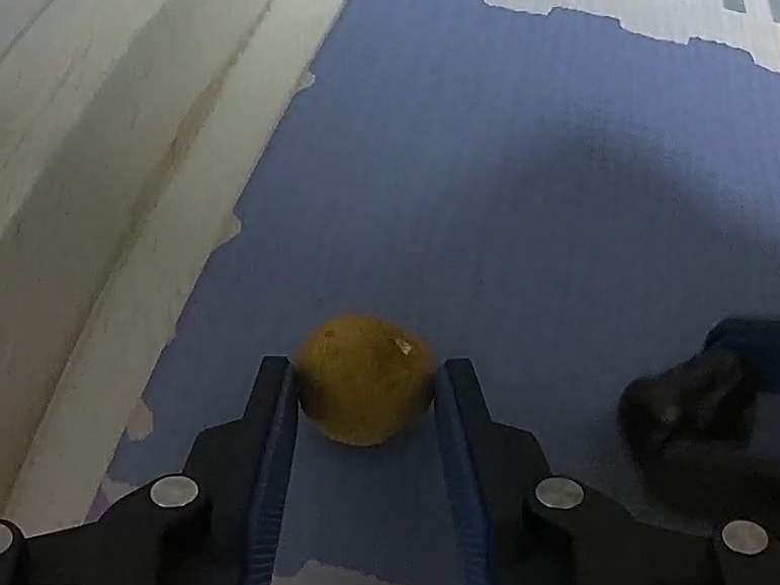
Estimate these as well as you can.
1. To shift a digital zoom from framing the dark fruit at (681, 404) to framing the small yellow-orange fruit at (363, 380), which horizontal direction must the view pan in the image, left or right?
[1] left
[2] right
1
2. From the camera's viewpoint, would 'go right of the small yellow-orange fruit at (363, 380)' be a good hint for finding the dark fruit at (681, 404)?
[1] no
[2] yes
2
